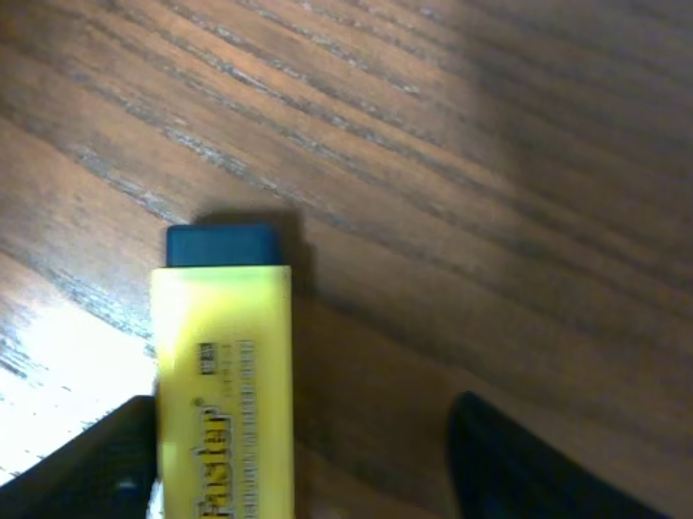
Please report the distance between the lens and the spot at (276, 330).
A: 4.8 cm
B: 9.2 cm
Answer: B
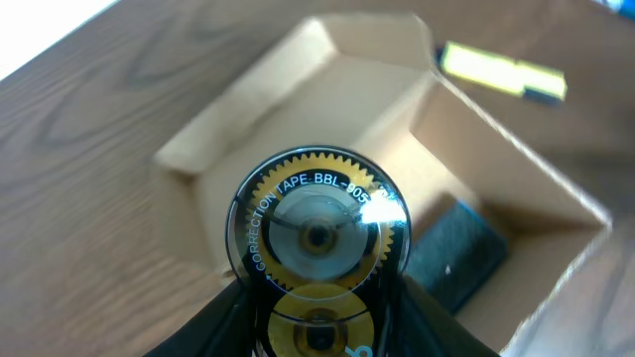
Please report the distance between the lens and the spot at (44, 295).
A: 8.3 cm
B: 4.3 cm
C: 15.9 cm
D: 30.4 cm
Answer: D
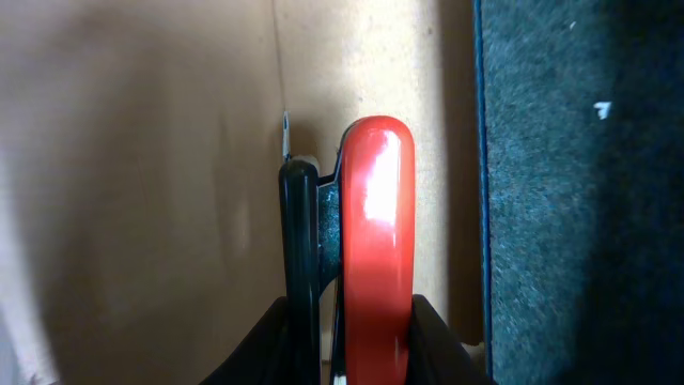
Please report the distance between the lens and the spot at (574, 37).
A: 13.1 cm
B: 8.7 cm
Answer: B
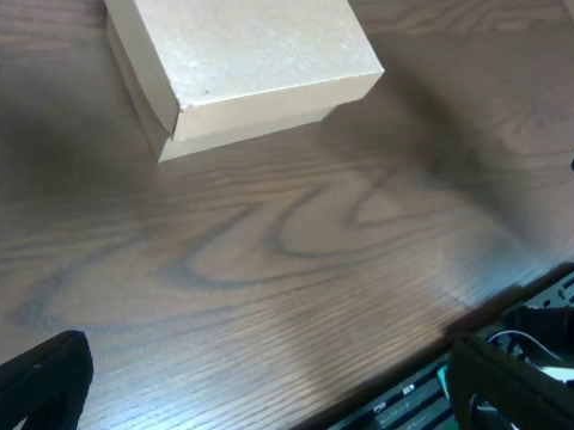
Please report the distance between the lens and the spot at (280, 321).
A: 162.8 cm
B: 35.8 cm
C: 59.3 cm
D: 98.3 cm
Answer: B
